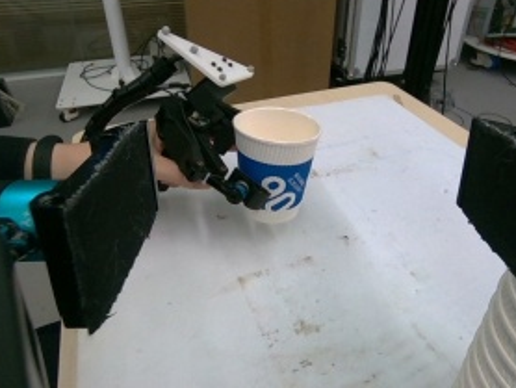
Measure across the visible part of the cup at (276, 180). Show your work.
True size ≈ 11.0 cm
Edges: (276, 108), (276, 221)
Size in the image = 221 − 108 = 113 px
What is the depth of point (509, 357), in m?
0.19
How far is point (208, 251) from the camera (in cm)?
40.6
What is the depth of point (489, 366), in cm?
20.3
